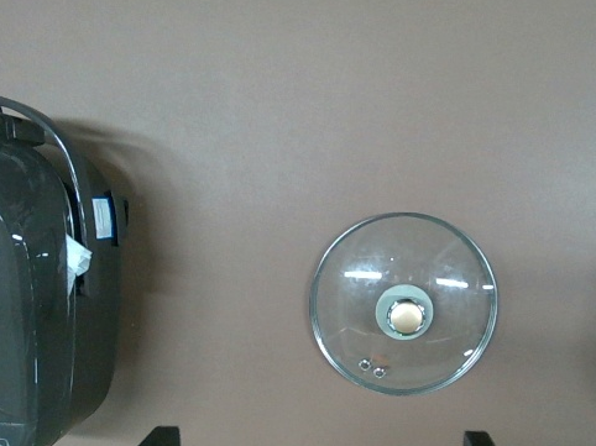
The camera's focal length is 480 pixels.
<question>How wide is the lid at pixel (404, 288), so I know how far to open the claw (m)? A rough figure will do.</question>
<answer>0.24 m</answer>
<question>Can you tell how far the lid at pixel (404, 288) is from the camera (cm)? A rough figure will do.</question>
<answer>59 cm</answer>
